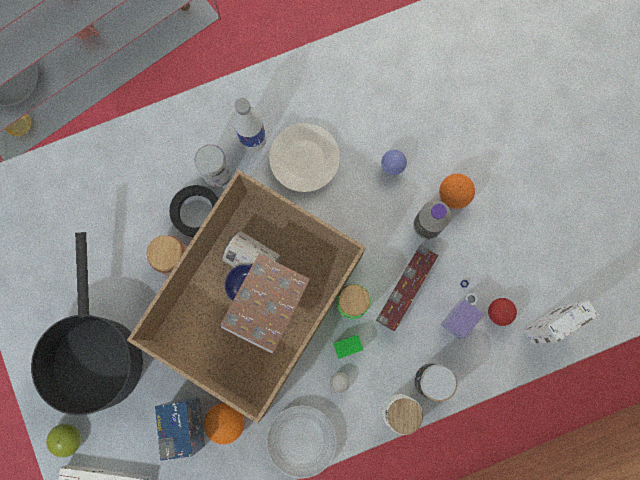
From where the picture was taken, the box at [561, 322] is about 1.42m away.
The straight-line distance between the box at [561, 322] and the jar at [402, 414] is 0.36m.
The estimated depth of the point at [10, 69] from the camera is 2.09m.
